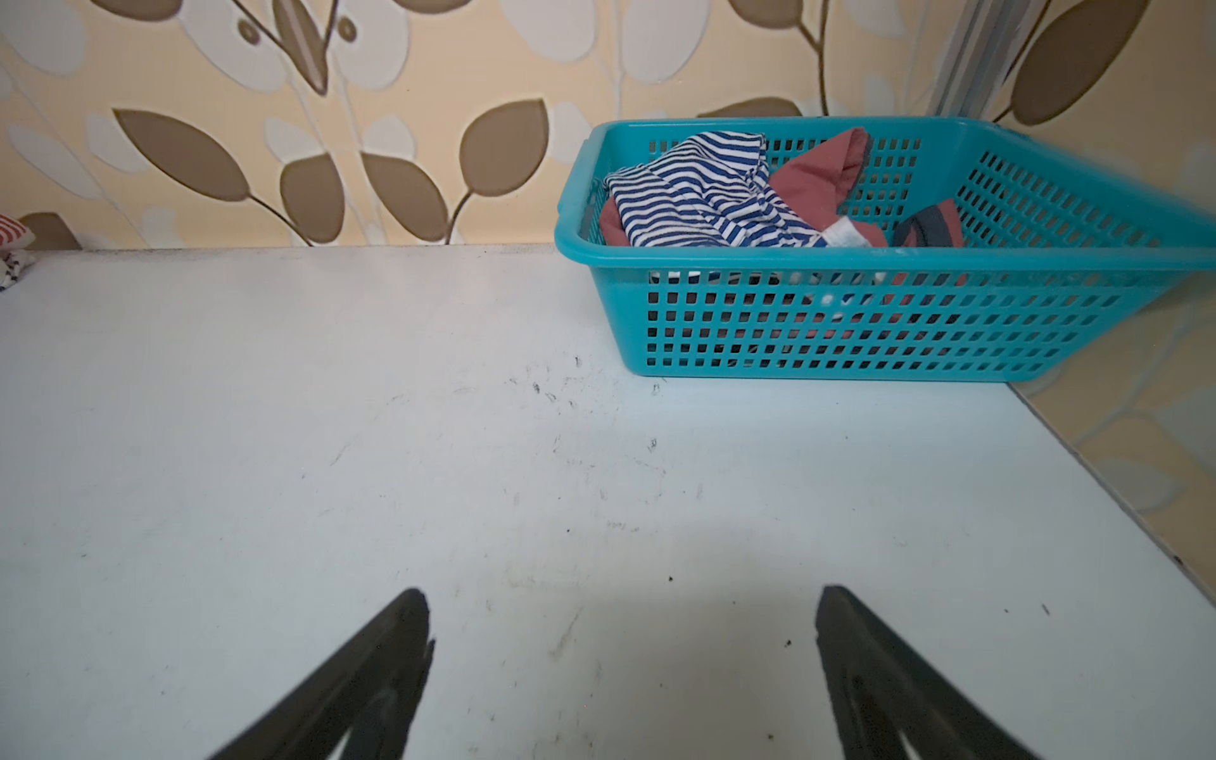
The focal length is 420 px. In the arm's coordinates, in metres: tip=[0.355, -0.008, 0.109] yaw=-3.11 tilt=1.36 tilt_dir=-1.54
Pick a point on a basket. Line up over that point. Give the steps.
Basket: pixel (1066, 223)
Going straight down, the gripper lands at: (616, 740)
Offset right in the picture ≈ 0.303 m
Offset up in the picture ≈ 0.238 m
Picture right, in the arm's axes = (cos(yaw), sin(yaw)) = (cos(-3.11), sin(-3.11)) = (-1.000, -0.032)
Picture up, in the arm's axes = (-sin(yaw), cos(yaw)) = (0.032, -1.000)
Move = offset right * picture right + offset up * picture up = 0.303 * (-1.000, -0.032) + 0.238 * (0.032, -1.000) = (-0.295, -0.248) m
Target = tip + move = (0.355, -0.008) + (-0.295, -0.248) = (0.060, -0.256) m
Distance to move = sqrt((-0.295)^2 + (-0.248)^2) = 0.385 m
Lined up before the move (within 0.02 m)? 0.385 >= 0.02, so no
